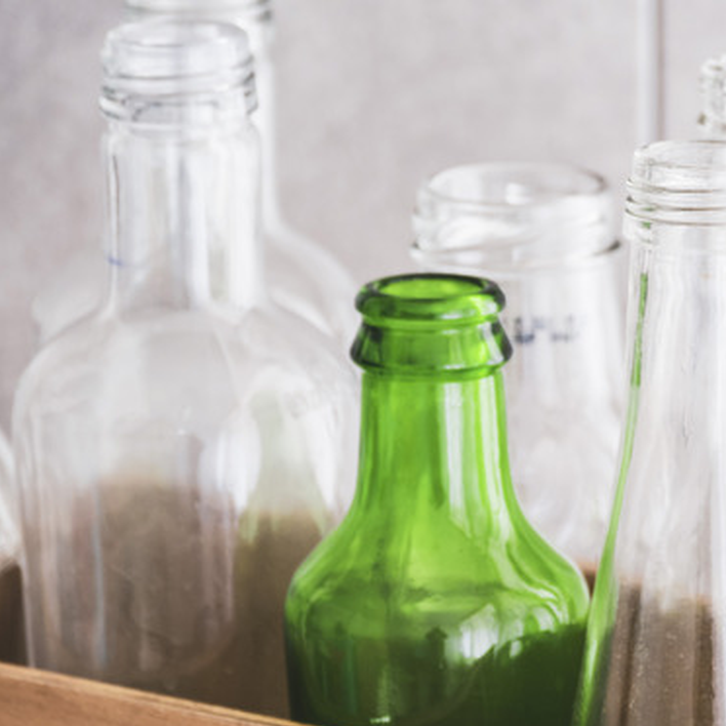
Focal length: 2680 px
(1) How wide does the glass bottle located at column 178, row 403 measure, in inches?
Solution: 2.6 inches
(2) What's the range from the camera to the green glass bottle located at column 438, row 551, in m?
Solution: 0.504 metres
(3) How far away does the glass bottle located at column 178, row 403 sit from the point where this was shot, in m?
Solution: 0.546 metres
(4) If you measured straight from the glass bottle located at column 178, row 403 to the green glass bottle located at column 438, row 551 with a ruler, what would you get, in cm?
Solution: 7.6 centimetres
